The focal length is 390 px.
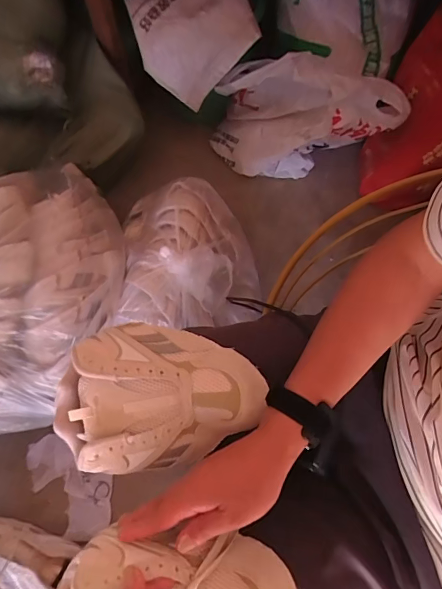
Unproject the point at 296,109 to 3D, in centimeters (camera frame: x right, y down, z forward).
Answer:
(20.0, -48.7, 102.5)

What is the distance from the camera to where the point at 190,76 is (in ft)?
3.379

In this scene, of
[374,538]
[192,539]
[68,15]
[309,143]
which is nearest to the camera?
[192,539]

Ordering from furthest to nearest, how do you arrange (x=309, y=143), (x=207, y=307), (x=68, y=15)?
(x=309, y=143), (x=68, y=15), (x=207, y=307)

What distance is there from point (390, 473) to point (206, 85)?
1.017 m

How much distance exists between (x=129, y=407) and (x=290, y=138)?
0.855m

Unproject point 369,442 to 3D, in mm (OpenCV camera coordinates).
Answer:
(165, 164, 425)

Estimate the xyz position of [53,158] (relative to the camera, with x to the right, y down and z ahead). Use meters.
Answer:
(-0.419, -0.341, 1.006)

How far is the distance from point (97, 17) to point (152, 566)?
1084 mm

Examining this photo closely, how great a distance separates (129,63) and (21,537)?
1.094 meters

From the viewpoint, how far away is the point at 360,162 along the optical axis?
109.9 centimetres

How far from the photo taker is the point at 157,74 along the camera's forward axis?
1.035 metres

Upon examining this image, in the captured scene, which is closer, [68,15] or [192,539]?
[192,539]

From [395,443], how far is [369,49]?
0.895 meters

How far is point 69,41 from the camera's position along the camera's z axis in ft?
2.985

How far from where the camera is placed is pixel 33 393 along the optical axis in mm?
676

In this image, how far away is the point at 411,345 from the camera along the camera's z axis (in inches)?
16.22

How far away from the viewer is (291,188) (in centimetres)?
117.8

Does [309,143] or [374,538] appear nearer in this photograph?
[374,538]

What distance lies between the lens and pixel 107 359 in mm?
409

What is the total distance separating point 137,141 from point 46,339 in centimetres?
68.8

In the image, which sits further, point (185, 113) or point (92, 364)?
point (185, 113)

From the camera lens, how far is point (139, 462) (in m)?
0.402
